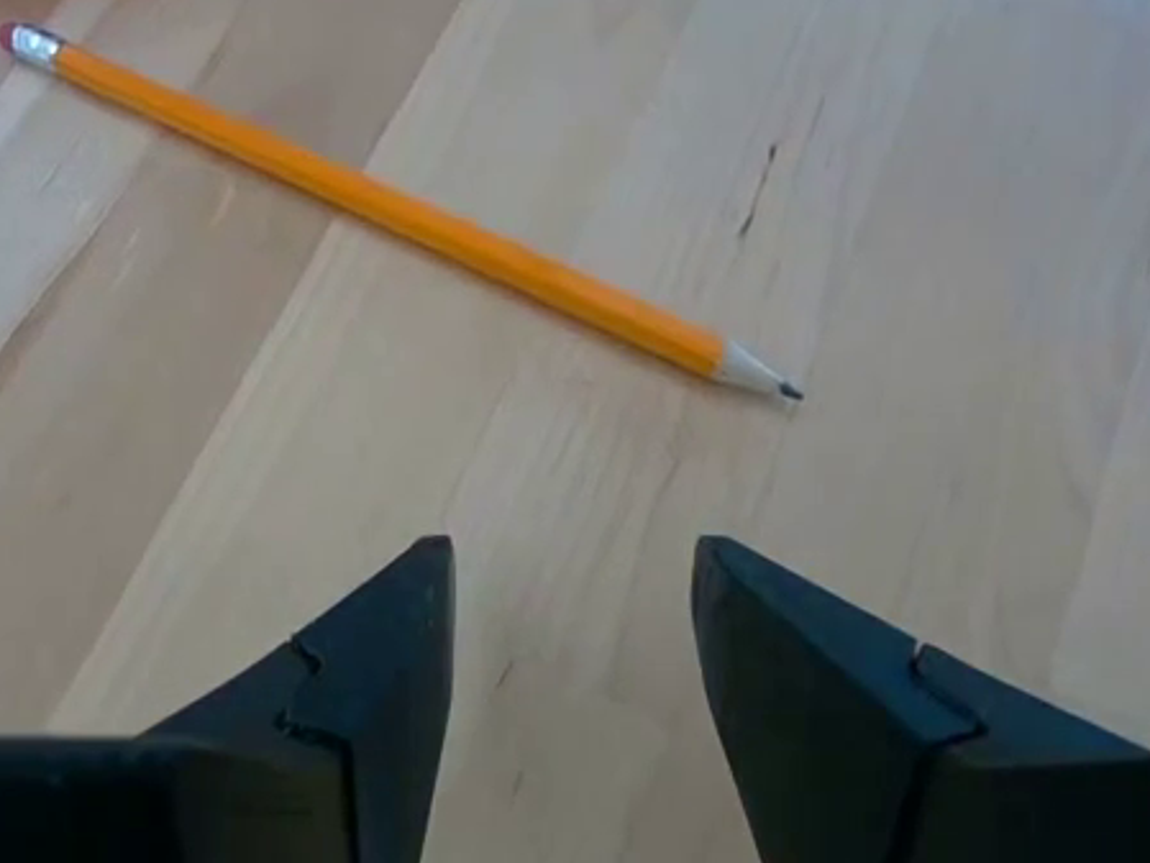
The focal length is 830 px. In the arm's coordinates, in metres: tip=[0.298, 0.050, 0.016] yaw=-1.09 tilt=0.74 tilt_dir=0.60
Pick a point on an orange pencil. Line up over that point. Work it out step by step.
Orange pencil: pixel (400, 216)
Spot straight below the gripper: (565, 620)
Offset right in the image: about -0.029 m
Offset up in the image: about 0.076 m
Image right, in the arm's axes = (cos(yaw), sin(yaw)) = (cos(-1.09), sin(-1.09)) = (0.462, -0.887)
Image up, in the arm's axes = (-sin(yaw), cos(yaw)) = (0.887, 0.462)
Move = offset right * image right + offset up * image up = -0.029 * (0.462, -0.887) + 0.076 * (0.887, 0.462) = (0.054, 0.061) m
Goal = tip + move = (0.298, 0.050) + (0.054, 0.061) = (0.352, 0.111) m
Distance to move = sqrt(0.054^2 + 0.061^2) = 0.081 m
Already lined up (within 0.02 m)? 0.081 >= 0.02, so no
